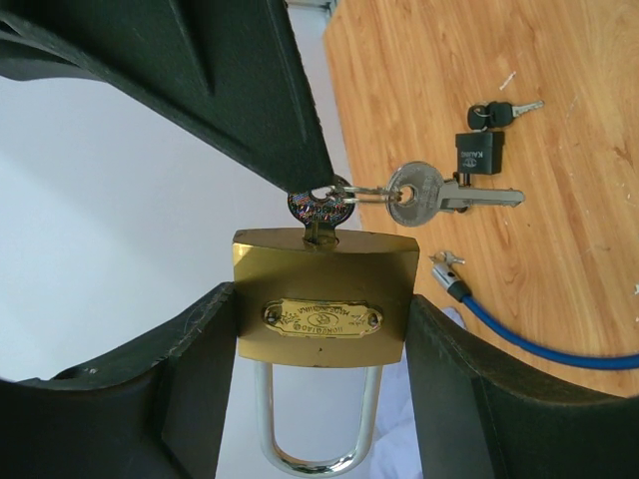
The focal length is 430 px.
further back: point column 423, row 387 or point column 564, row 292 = point column 564, row 292
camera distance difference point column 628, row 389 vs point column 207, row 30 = 27.7 cm
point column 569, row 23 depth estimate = 40.0 cm
